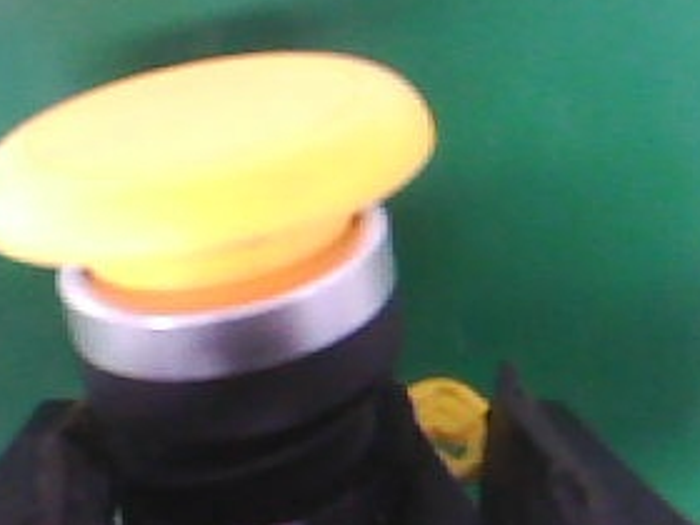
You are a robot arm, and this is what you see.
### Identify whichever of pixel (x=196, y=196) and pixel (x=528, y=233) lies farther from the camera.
Pixel (x=528, y=233).

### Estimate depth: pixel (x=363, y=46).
150 millimeters.

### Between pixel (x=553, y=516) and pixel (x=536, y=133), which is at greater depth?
Pixel (x=536, y=133).

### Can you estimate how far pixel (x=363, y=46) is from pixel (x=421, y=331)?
39 millimeters.

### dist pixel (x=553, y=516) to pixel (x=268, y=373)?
25 millimeters.

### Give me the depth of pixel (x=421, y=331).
163 millimeters.

